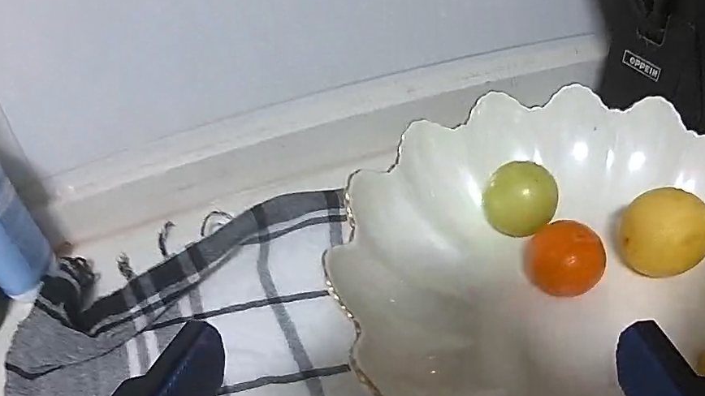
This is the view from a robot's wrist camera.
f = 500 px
Query: Slicing the image top to bottom at a point between the lemon @ (664, 233) and the green apple @ (520, 196), would the green apple @ (520, 196) be in the right or left half?
Result: left
Query: If the lemon @ (664, 233) were nudged slightly to the left from the camera's view, would the lemon @ (664, 233) and the green apple @ (520, 196) end up closer together or further apart?
Result: closer together
